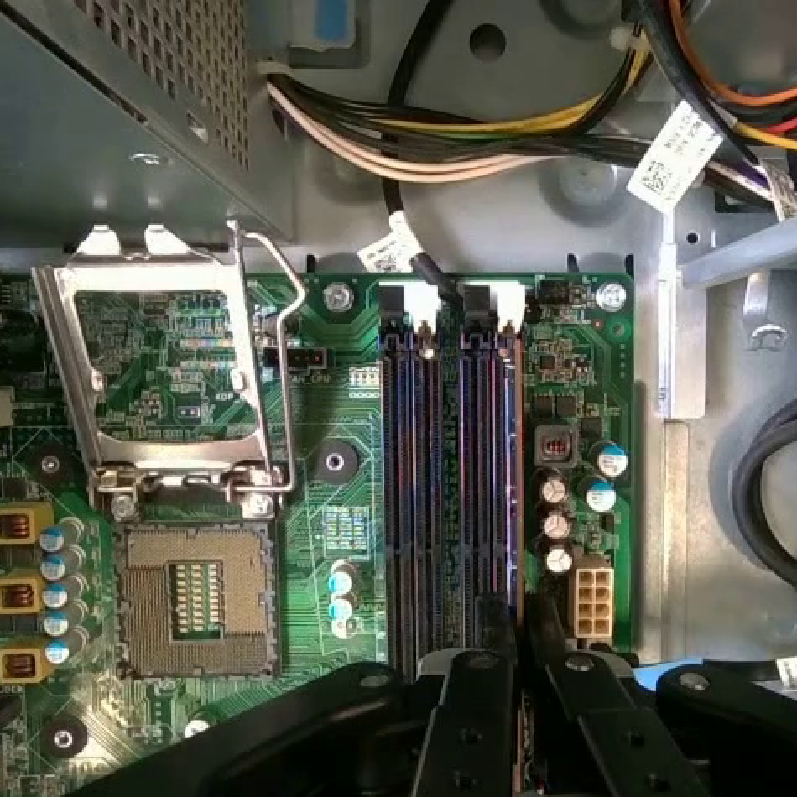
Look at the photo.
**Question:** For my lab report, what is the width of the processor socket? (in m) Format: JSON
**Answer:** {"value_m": 0.041}

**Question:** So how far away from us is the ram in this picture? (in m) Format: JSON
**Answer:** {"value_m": 0.167}

